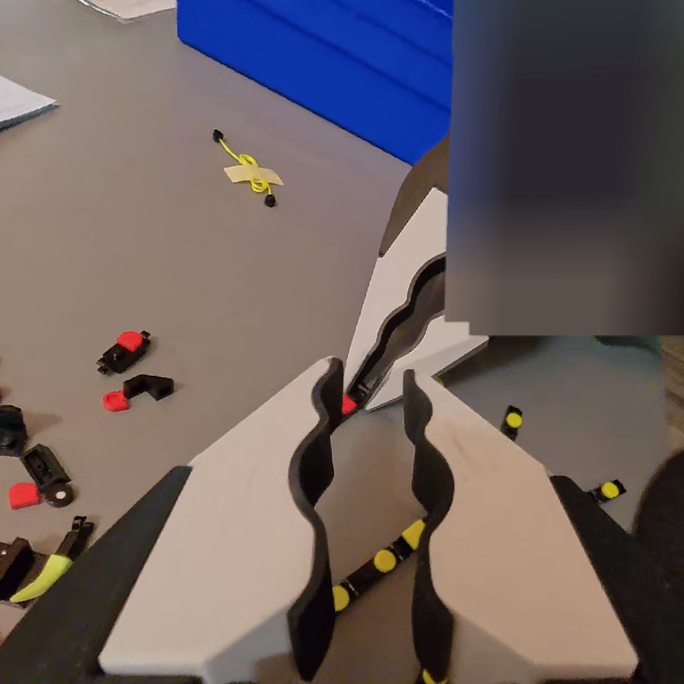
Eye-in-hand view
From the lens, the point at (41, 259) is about 10 inches away.
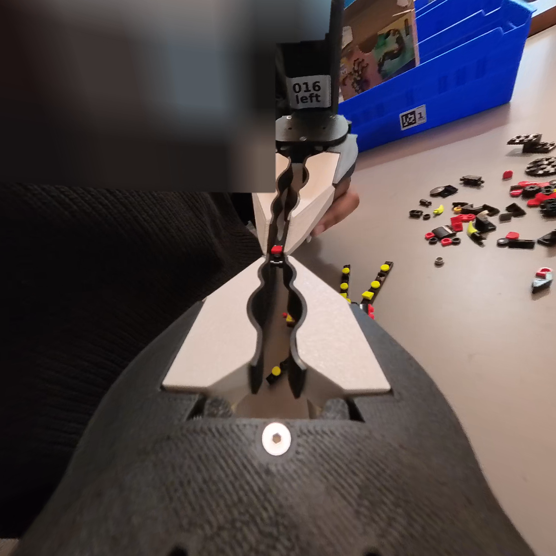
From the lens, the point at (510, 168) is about 11 inches away.
